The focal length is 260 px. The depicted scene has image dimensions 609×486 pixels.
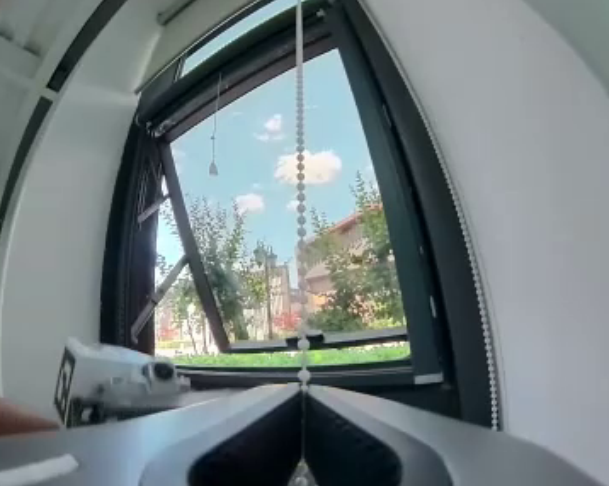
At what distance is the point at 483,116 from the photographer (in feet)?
0.811

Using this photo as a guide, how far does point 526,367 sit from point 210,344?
0.826 metres

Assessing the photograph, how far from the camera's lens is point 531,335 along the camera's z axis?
179 millimetres

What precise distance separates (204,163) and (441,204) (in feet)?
2.304

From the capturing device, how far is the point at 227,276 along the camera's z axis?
0.734 meters

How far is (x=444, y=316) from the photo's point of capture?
251 mm

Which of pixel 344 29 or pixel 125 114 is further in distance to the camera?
pixel 125 114

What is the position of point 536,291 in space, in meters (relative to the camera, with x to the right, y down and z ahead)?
(0.215, 0.041, 0.186)

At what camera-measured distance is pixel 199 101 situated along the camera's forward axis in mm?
664

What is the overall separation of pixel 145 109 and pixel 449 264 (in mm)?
903

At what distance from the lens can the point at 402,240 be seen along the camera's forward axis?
297 millimetres

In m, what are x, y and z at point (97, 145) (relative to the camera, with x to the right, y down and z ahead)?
(-0.578, -0.284, 0.598)

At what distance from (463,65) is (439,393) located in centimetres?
40.8

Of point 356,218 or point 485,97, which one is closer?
point 485,97

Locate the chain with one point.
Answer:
(301, 175)

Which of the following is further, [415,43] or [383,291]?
[383,291]

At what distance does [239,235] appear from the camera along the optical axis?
2.349 feet

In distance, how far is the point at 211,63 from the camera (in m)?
0.592
